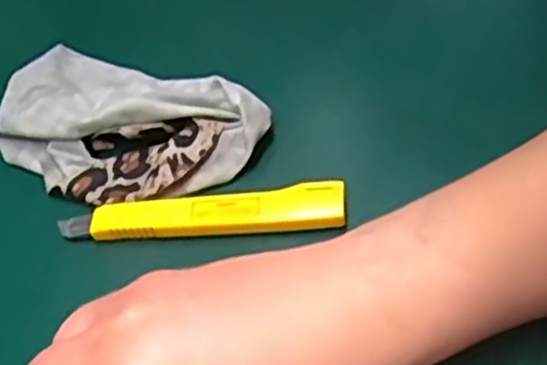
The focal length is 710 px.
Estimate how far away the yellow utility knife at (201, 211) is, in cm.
31.9
